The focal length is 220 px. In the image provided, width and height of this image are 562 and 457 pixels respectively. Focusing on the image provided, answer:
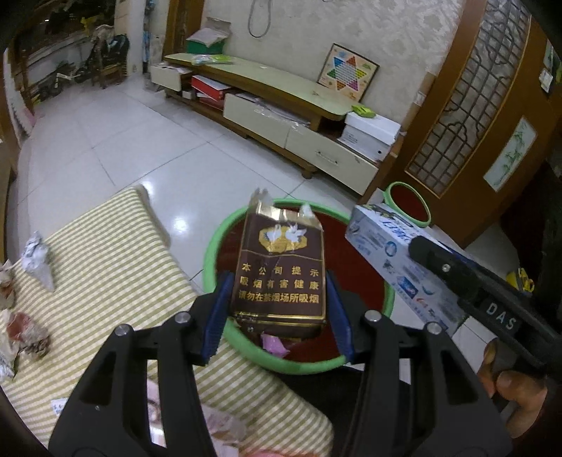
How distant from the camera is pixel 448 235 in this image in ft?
3.703

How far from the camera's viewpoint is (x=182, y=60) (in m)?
1.133

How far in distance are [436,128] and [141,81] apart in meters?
2.890

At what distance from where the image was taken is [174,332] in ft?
0.209

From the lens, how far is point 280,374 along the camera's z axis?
21.4 cm

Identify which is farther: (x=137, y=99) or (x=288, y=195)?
(x=137, y=99)

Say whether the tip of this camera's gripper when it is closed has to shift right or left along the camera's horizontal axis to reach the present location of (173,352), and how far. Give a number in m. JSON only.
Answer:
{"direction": "left", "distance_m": 0.034}

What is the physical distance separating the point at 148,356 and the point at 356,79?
1.357 m

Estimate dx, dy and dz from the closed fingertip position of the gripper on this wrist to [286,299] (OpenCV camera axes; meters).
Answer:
(0.003, 0.004, -0.027)

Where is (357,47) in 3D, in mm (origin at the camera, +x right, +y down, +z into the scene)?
(440, -990, 881)

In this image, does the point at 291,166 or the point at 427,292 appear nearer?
the point at 427,292

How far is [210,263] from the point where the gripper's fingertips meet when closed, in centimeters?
12.2

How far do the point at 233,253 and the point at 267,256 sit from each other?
18.4cm

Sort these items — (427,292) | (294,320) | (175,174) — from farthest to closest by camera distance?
(175,174) > (427,292) > (294,320)

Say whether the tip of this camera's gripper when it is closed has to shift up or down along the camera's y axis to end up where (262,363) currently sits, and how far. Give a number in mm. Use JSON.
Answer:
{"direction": "down", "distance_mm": 109}

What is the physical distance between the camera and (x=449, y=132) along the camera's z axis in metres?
0.811

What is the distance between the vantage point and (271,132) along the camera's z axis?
1.106m

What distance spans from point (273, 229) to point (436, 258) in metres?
0.112

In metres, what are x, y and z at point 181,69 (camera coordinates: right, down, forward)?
(-0.700, -1.071, 1.137)

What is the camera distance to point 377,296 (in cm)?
26.8

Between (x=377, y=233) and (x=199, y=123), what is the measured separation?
4.820ft

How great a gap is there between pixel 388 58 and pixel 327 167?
75.5 cm

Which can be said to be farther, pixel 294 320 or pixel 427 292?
pixel 427 292

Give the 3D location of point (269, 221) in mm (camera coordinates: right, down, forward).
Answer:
(-6, 0, 131)

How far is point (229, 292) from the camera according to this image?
3.96 inches

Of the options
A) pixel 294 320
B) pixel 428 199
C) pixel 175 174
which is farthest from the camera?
pixel 428 199

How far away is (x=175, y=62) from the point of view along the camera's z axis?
3.884ft
